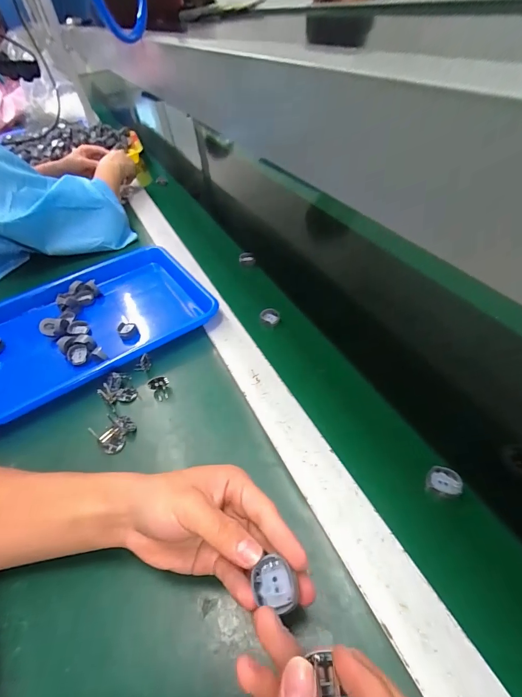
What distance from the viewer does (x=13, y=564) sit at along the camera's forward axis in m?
0.275

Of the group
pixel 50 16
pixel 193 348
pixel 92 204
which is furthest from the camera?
pixel 50 16

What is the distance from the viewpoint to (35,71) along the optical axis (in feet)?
2.304

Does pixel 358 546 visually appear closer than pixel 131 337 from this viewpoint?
Yes

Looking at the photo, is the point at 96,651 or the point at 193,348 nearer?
the point at 96,651

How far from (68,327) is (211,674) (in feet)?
1.455

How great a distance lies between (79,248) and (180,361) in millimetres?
392

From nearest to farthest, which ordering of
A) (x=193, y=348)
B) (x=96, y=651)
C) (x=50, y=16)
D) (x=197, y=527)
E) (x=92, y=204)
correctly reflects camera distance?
(x=197, y=527), (x=96, y=651), (x=193, y=348), (x=92, y=204), (x=50, y=16)

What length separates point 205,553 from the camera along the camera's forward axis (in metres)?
0.243

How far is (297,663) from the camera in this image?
148mm

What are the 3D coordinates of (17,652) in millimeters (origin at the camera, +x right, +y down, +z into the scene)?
(-187, 233, 257)

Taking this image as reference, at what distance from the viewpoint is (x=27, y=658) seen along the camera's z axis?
254 millimetres

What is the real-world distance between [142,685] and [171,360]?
0.315 metres

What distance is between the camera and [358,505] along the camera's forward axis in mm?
306

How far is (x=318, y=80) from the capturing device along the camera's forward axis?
0.585 feet

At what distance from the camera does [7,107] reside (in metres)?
1.652

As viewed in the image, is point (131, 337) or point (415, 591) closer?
point (415, 591)

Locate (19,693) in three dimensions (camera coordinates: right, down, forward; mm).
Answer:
(-174, 248, 241)

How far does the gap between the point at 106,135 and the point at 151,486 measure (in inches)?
52.67

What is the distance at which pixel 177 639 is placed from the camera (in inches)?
9.99

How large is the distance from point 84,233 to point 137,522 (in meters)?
0.590

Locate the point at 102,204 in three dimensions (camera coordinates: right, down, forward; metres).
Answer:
(-0.310, -0.282, 0.654)

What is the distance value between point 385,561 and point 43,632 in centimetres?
27.8
